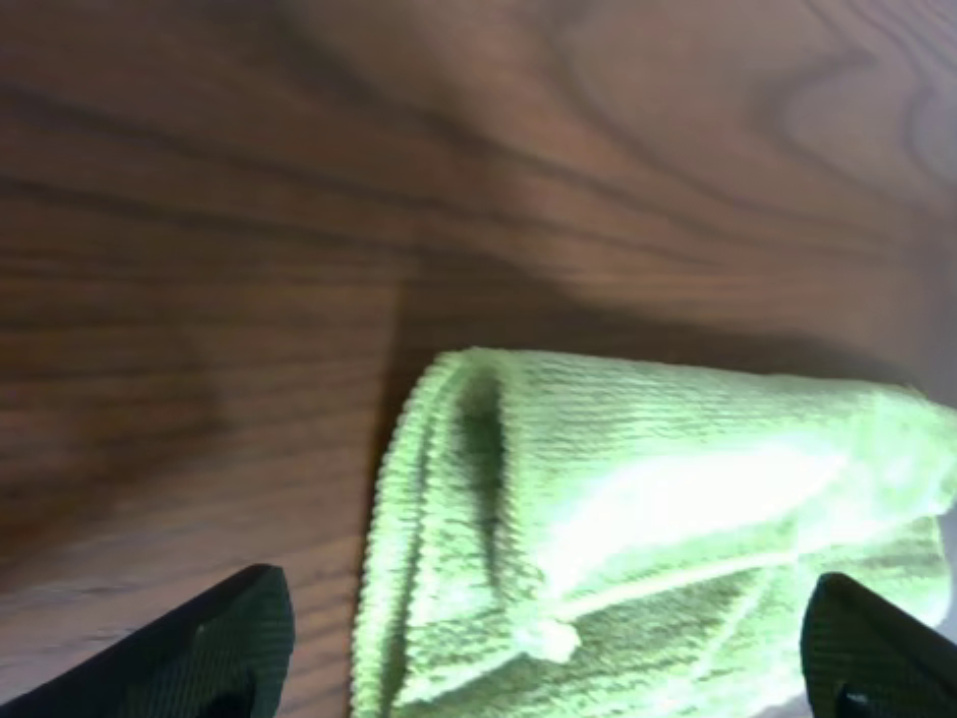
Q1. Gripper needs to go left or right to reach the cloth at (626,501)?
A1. Right.

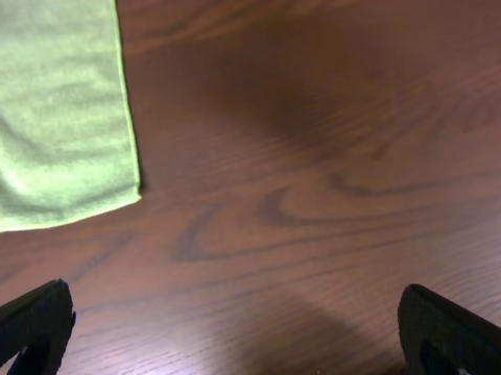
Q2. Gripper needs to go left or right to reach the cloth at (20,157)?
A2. Left.

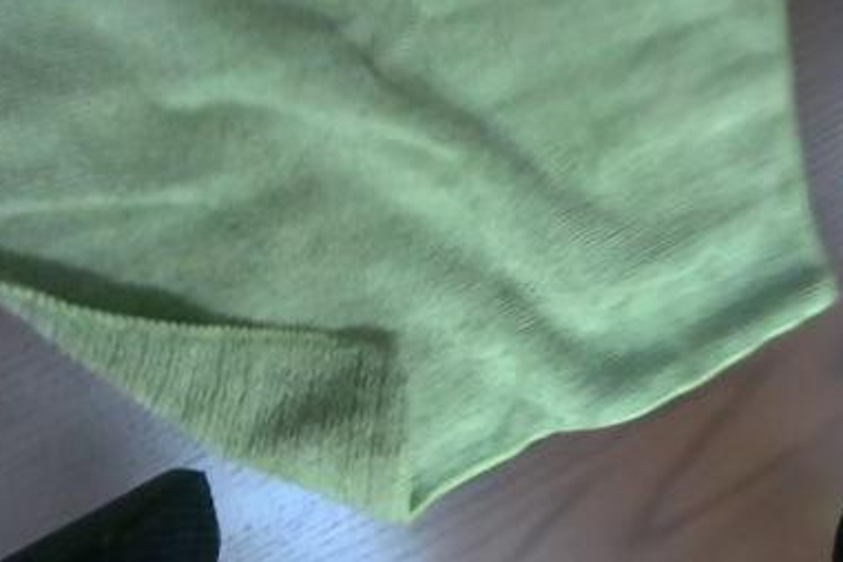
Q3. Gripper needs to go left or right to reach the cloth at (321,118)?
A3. Left.

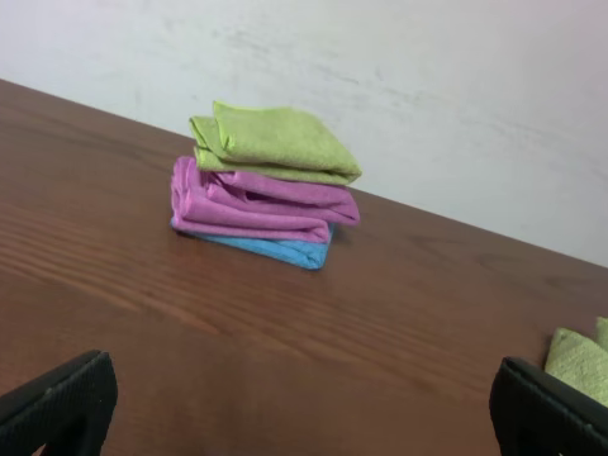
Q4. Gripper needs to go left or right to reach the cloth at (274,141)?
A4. Left.

